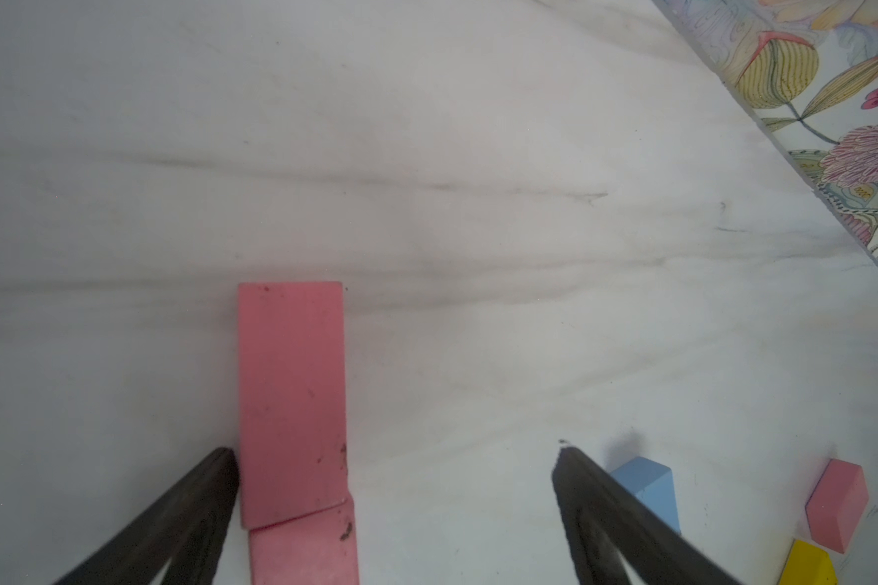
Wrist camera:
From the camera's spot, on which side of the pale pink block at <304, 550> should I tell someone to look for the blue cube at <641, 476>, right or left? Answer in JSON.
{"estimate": "right"}
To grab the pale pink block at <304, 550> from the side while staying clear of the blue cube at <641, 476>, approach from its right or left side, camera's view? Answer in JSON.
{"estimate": "left"}
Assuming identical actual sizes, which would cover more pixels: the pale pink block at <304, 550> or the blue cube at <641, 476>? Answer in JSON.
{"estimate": "the pale pink block"}
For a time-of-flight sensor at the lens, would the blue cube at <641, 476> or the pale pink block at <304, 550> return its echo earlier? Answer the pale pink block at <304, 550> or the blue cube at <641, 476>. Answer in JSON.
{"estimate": "the pale pink block"}
